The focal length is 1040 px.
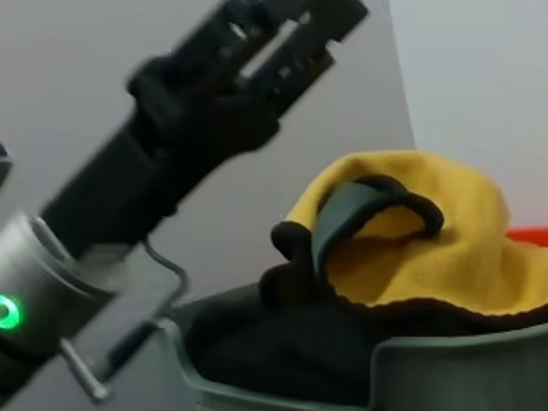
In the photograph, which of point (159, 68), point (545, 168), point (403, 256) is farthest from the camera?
point (545, 168)

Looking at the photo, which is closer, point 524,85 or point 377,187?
point 377,187

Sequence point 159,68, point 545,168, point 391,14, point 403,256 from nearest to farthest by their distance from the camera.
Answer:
point 159,68
point 403,256
point 545,168
point 391,14

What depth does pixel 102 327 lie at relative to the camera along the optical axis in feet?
2.510

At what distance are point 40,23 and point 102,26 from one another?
0.044 m

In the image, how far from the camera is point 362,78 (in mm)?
841

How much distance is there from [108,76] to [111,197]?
369 mm

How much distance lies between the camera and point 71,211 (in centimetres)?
42.0

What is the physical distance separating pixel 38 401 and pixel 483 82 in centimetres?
39.7

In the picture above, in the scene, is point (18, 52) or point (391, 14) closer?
point (18, 52)

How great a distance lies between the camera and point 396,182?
596 millimetres

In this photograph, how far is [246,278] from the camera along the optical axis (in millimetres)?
803

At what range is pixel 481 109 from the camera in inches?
30.72

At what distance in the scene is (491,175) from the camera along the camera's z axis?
78.2cm

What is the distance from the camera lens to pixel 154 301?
0.777m

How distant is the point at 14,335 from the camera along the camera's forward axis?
0.417 metres

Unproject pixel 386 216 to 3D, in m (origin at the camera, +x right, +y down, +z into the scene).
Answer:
(0.055, 0.006, 0.513)

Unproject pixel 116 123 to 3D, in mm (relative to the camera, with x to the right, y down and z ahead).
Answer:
(-115, -60, 771)

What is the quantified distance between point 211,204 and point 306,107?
10.9 centimetres

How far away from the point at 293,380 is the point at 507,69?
33.3 cm

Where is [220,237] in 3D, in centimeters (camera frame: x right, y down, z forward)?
(-4.1, 2.4, 79.6)

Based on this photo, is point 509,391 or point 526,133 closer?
point 509,391

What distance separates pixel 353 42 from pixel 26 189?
0.282 m
